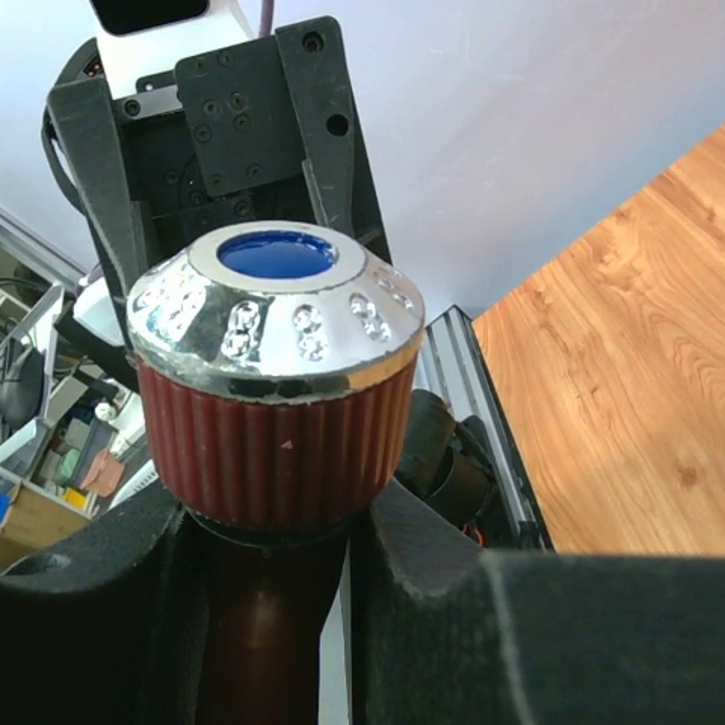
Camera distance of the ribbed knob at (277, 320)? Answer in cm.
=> 7.2 cm
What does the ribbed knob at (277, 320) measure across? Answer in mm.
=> 33 mm
